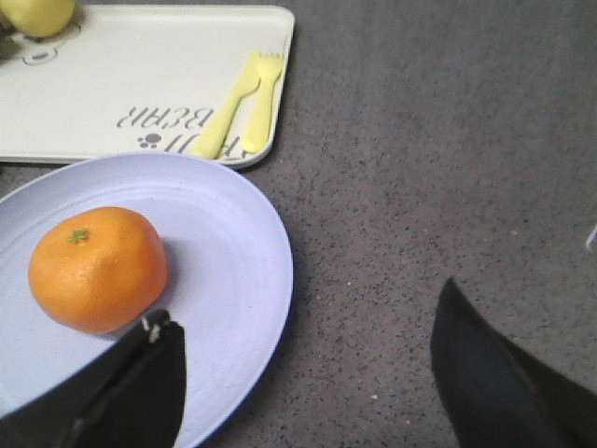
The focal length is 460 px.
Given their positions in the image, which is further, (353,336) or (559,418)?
(353,336)

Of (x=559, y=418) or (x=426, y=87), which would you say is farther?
(x=426, y=87)

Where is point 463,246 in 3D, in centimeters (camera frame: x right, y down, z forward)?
(11.3, 2.3, 31.1)

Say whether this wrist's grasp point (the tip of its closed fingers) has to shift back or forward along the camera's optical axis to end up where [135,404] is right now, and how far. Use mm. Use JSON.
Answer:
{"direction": "back", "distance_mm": 28}

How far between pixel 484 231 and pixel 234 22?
36.1cm

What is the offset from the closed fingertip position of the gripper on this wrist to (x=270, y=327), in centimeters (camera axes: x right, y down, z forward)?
(-1.7, 3.1, 14.0)

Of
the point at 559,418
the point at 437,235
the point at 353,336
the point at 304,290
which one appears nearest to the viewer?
the point at 559,418

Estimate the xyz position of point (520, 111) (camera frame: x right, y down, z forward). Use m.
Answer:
(0.194, -0.088, 0.401)

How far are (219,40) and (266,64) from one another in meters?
0.082

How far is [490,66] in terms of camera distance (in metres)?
0.447

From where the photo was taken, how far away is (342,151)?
0.378 meters

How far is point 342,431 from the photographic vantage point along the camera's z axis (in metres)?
0.241

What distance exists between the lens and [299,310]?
287 millimetres

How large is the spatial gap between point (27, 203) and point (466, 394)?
323mm

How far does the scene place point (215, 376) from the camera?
0.255m

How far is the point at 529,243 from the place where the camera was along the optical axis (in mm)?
311

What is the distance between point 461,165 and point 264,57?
0.221 meters

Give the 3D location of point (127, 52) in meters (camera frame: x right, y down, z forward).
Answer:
(-0.177, -0.169, 0.486)

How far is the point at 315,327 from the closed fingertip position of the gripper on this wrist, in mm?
167

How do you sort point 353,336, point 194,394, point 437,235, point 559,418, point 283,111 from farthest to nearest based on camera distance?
point 283,111
point 437,235
point 353,336
point 194,394
point 559,418

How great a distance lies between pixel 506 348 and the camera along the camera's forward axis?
3.47 inches

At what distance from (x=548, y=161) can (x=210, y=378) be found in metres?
0.296

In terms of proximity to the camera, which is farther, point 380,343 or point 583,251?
point 583,251

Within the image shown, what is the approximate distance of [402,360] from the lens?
263mm

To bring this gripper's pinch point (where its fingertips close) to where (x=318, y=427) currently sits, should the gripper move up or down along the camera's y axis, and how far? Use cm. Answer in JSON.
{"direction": "down", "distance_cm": 8.1}

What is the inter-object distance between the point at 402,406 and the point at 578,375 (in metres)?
0.099

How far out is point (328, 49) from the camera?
48.1 centimetres
